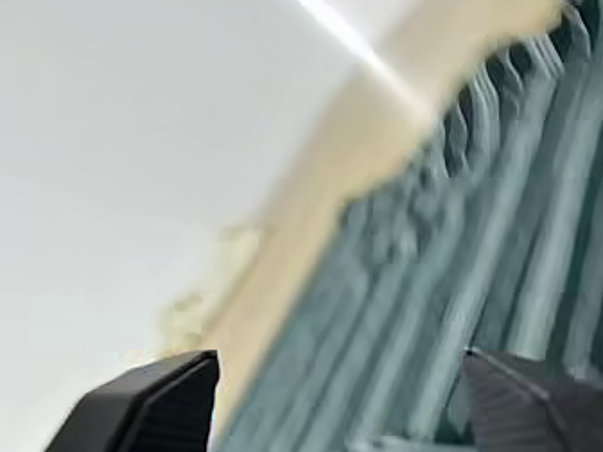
The point at (106, 409) and the point at (61, 325): which one is nearer to the camera?
(a) the point at (106, 409) (b) the point at (61, 325)
(a)
What's the depth of the point at (4, 286) in this frame?
(a) 117.2 cm (b) 207.4 cm (c) 66.2 cm
(c)
So how far away from us is the point at (164, 424) in this picture?
(a) 12.8 cm (b) 7.3 cm (c) 22.3 cm (d) 4.2 cm
(b)
How far does the camera sit from the point at (347, 29)?
(a) 168.6 cm (b) 96.1 cm
(b)
What's the depth to the point at (13, 248)?
(a) 18.6 cm (b) 35.5 cm (c) 67.8 cm
(c)
